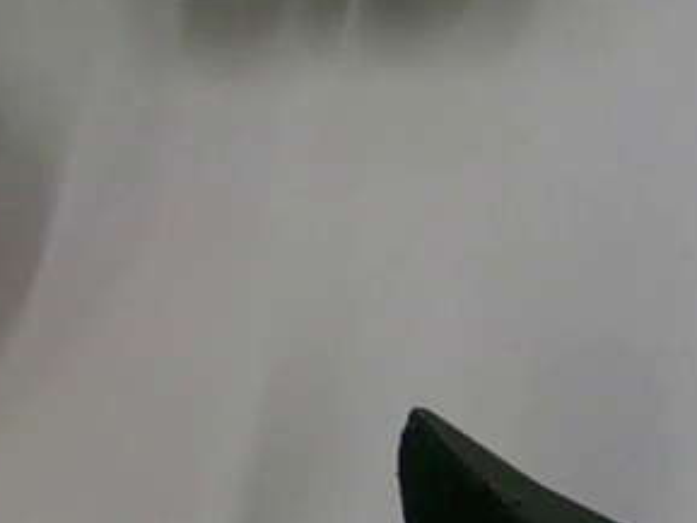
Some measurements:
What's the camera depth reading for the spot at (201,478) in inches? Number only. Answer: 12.9
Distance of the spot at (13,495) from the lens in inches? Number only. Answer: 12.9
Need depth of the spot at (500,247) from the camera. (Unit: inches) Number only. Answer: 14.1
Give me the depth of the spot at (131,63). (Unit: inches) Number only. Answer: 15.9
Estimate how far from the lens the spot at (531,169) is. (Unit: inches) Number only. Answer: 14.6
